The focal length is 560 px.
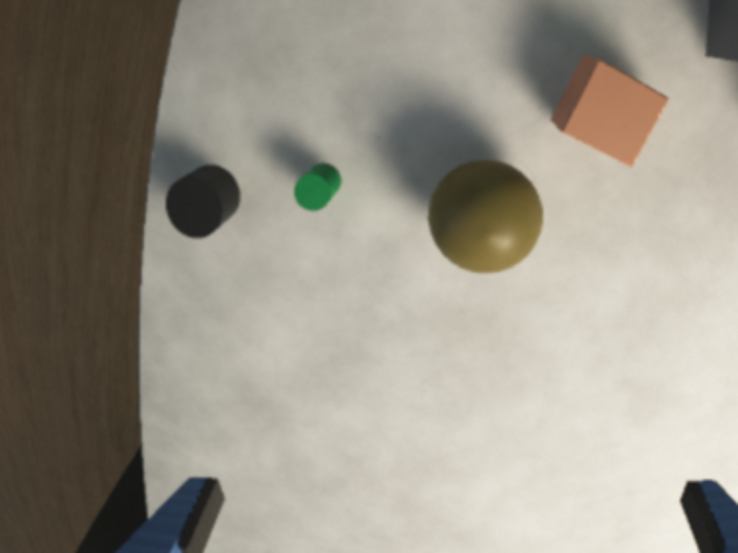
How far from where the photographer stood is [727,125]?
0.934 ft

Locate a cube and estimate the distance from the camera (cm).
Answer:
(608, 110), 25.9 cm

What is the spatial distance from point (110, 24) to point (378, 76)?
1.021 meters

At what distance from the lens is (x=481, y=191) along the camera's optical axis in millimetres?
277

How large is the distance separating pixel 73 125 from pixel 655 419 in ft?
4.224

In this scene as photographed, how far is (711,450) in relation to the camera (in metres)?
0.385

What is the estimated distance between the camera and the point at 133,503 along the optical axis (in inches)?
44.67

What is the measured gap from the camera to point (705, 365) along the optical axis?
0.354 m

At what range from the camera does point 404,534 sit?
477 mm

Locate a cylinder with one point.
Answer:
[318,187]

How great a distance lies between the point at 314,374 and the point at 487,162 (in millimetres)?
210

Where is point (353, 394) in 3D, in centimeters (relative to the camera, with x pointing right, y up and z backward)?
(-1.3, -8.9, -41.5)

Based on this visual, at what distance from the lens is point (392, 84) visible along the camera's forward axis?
317 millimetres

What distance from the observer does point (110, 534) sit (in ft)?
3.422

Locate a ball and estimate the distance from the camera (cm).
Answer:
(485,217), 27.5 cm

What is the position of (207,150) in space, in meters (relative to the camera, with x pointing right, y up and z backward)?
(-0.108, 0.083, -0.353)
